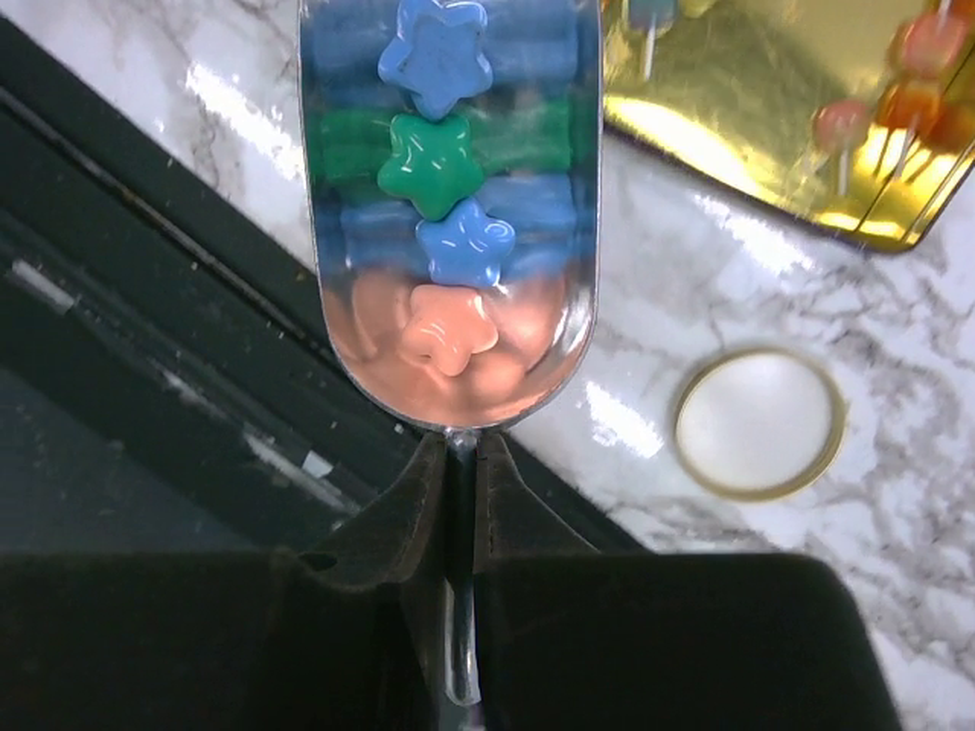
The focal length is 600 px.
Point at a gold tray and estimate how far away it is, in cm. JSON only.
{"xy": [742, 75], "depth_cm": 25.9}
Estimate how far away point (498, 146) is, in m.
0.110
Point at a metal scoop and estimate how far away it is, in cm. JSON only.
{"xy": [451, 114], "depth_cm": 10.6}
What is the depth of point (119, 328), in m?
0.324
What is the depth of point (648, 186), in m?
0.282
